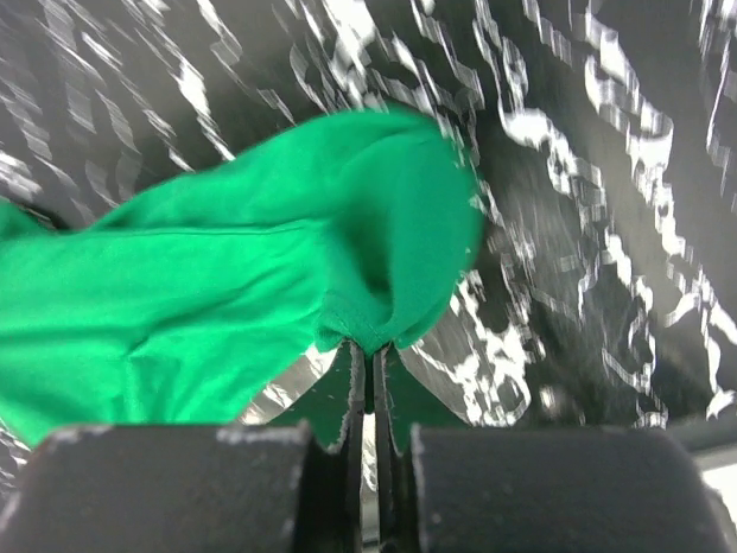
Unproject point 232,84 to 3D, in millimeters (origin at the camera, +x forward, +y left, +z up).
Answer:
(342, 100, 140)

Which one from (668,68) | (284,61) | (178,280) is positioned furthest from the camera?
(178,280)

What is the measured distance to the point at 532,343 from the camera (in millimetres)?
334

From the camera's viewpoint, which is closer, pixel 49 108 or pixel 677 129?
pixel 677 129

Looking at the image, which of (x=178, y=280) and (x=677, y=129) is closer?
(x=677, y=129)

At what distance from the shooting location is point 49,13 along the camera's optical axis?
14.19 inches

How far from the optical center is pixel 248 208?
0.338 metres

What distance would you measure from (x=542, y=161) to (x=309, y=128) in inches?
6.31

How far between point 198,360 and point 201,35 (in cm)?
24.7

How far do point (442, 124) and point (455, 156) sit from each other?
24 mm

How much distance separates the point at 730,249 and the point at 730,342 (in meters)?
0.064

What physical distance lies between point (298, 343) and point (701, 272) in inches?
11.29

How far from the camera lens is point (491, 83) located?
1.001 feet

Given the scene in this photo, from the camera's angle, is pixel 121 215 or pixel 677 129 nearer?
pixel 677 129

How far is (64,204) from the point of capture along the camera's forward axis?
393mm

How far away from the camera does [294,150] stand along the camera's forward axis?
337mm

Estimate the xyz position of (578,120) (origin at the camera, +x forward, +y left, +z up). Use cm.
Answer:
(29.9, -13.6, 10.1)

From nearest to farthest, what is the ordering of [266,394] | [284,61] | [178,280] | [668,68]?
[668,68], [284,61], [178,280], [266,394]

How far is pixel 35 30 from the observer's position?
0.366 m

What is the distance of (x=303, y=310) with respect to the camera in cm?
34.4

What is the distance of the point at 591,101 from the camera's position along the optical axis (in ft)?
0.967

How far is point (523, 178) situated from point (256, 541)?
1.036ft

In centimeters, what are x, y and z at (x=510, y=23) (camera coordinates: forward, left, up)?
(29.6, -9.1, 16.2)
